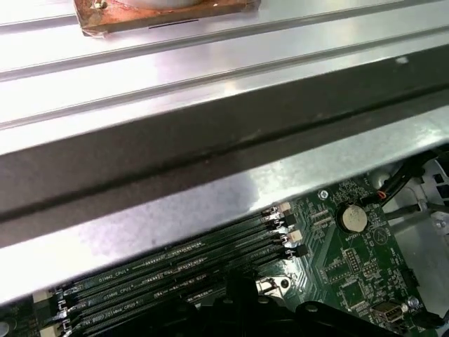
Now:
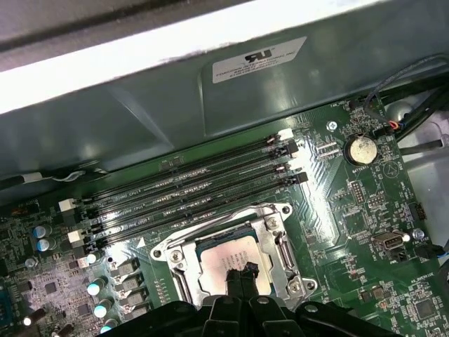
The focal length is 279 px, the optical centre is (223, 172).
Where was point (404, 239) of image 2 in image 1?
[403, 309]
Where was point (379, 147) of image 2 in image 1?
[368, 214]
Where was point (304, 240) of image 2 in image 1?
hidden
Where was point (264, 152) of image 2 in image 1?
[260, 223]
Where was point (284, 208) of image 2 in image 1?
[283, 282]
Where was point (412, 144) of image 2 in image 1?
[393, 209]
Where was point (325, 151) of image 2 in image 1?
[319, 219]
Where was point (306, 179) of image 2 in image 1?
[306, 251]
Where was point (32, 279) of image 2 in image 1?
out of view
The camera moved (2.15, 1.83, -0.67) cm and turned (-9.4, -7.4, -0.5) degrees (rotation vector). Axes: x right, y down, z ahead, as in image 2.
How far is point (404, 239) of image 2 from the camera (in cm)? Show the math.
Match in image 1: (403, 309)
Lens distortion: small
Without the rotation = (403, 309) rotated by (9.4, 7.4, 0.5) degrees = (443, 268)
Disparity in x = 443 - 404 = 39 px
Pixels from centre = 443 - 223 = 220 px
Depth = (focal length · move right - pixels from centre · move ahead) / disparity = (279 · 2.15 - 220 · (-0.67)) / 39 = (599.85 - (-147.4)) / 39 = 747.25 / 39 = 19.2 cm
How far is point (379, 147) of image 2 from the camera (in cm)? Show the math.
Match in image 1: (368, 214)
Lens distortion: small
Without the rotation = (368, 214) rotated by (9.4, 7.4, 0.5) degrees = (415, 171)
Disparity in x = 415 - 379 = 36 px
Pixels from centre = 415 - 223 = 192 px
Depth = (focal length · move right - pixels from centre · move ahead) / disparity = (279 · 2.15 - 192 · (-0.67)) / 36 = (599.85 - (-128.64)) / 36 = 728.49 / 36 = 20.2 cm
